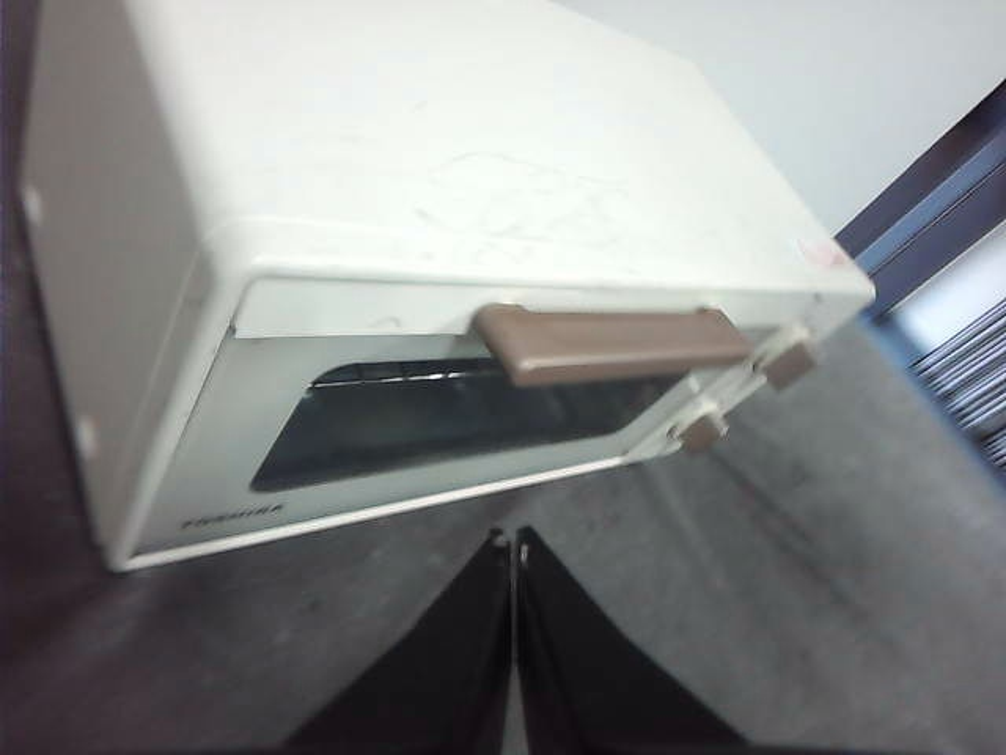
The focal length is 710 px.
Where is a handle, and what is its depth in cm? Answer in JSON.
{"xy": [613, 340], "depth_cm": 25.1}
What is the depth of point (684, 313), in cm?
29.7
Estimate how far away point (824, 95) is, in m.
1.072
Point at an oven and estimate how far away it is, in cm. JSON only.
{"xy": [473, 175], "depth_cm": 23.9}
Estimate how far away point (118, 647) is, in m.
0.286
